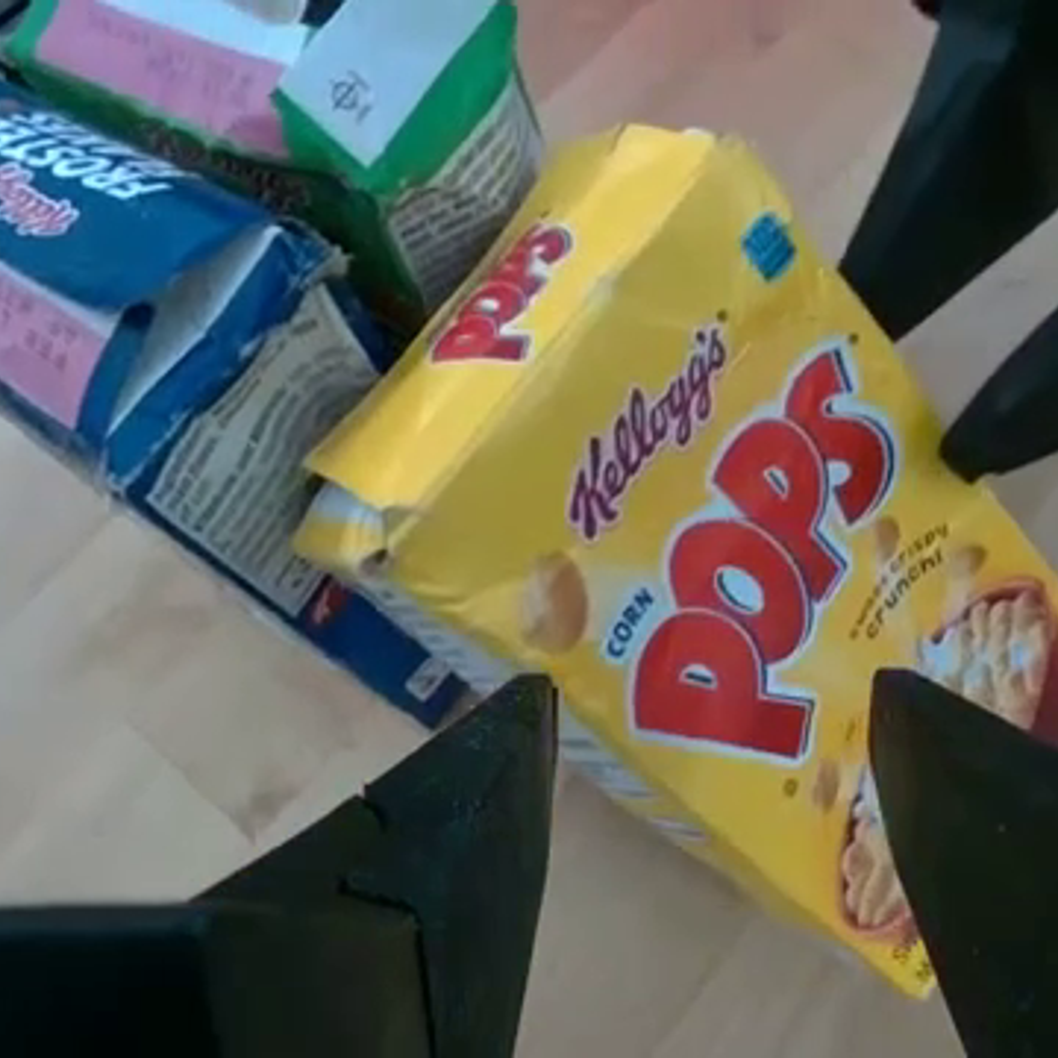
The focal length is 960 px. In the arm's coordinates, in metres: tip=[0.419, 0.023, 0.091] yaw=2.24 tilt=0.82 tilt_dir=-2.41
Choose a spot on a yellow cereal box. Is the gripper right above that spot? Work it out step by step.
Yellow cereal box: pixel (648, 504)
Spot straight below the gripper: (704, 759)
Error right in the image ≈ -0.007 m
Error up in the image ≈ 0.027 m
Image right, in the arm's axes = (cos(yaw), sin(yaw)) = (cos(2.24), sin(2.24)) = (-0.620, 0.784)
Image up, in the arm's axes = (-sin(yaw), cos(yaw)) = (-0.784, -0.620)
Move = error right · image right + error up · image up = -0.007 · (-0.620, 0.784) + 0.027 · (-0.784, -0.620) = (-0.017, -0.022) m
Goal = tip + move = (0.419, 0.023) + (-0.017, -0.022) = (0.402, 0.001) m
Length of the move = √((-0.017)² + (-0.022)²) = 0.028 m
Lined up (within 0.02 m)? 0.028 ≥ 0.02, so no
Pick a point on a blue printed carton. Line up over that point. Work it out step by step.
Blue printed carton: pixel (145, 318)
Spot straight below the gripper: (704, 759)
Error right in the image ≈ -0.072 m
Error up in the image ≈ 0.048 m
Image right, in the arm's axes = (cos(yaw), sin(yaw)) = (cos(2.24), sin(2.24)) = (-0.620, 0.784)
Image up, in the arm's axes = (-sin(yaw), cos(yaw)) = (-0.784, -0.620)
Move = error right · image right + error up · image up = -0.072 · (-0.620, 0.784) + 0.048 · (-0.784, -0.620) = (0.007, -0.086) m
Goal = tip + move = (0.419, 0.023) + (0.007, -0.086) = (0.426, -0.063) m
Length of the move = √(0.007² + (-0.086)²) = 0.086 m
Already lined up (within 0.02 m)? 0.086 ≥ 0.02, so no
